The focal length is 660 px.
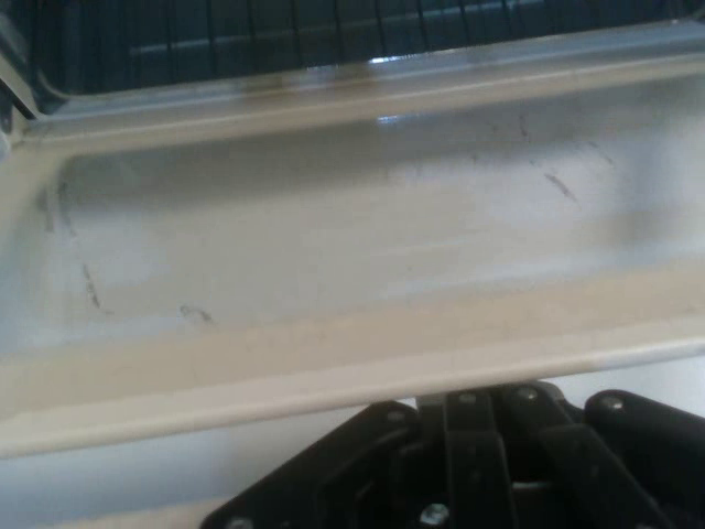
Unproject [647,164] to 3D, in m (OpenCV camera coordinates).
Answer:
(0.165, -0.056, 0.377)

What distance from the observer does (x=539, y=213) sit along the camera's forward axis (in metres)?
0.373

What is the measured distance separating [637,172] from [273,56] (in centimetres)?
21.9

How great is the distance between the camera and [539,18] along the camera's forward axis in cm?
40.7

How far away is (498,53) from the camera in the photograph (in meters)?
0.393

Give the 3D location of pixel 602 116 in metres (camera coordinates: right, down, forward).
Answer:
(0.142, -0.084, 0.384)

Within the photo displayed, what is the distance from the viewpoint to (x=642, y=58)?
38.7 cm

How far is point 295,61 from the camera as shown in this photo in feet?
1.297

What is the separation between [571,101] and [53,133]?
0.954ft

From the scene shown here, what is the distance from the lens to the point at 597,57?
1.270 ft

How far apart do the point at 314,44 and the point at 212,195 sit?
112mm

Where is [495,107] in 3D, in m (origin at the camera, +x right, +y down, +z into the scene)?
(0.081, -0.089, 0.382)

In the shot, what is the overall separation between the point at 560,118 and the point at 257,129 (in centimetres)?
17.2

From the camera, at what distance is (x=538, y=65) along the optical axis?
0.387 metres

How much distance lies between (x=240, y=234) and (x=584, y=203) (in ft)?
0.633

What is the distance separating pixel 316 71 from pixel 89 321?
0.190 meters

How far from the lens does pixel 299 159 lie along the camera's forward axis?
37.5 centimetres

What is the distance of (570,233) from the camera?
37.3 centimetres
